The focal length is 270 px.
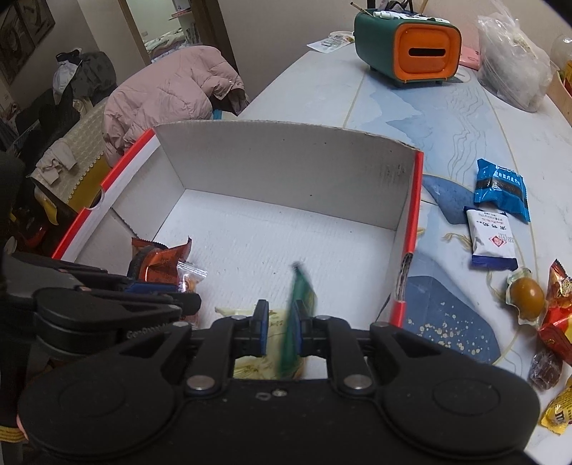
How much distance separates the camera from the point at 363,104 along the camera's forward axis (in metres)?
0.393

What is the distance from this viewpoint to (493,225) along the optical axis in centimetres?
22.3

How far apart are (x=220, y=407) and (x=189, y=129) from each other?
0.267 meters

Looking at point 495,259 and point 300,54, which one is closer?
point 495,259

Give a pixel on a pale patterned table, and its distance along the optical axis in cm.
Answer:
[446,118], 35.0 cm

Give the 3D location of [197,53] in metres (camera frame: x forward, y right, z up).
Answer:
(0.749, -0.298, 0.688)

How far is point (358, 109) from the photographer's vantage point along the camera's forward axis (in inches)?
15.19

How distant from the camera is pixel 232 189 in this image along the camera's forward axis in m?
0.307

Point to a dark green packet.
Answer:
(300,297)

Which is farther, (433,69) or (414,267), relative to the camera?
(433,69)

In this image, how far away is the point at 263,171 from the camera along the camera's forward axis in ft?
0.865

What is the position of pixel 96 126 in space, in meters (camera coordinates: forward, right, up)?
(1.215, -1.116, 0.715)

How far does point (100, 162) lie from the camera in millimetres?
1324

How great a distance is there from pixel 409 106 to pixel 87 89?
1.748m

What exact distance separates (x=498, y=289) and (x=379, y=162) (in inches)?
7.16

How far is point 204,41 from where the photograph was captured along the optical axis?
197.5 centimetres

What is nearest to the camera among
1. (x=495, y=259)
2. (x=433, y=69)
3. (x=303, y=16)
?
(x=495, y=259)

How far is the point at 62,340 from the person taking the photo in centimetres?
7.7

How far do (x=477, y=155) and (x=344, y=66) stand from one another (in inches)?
14.33
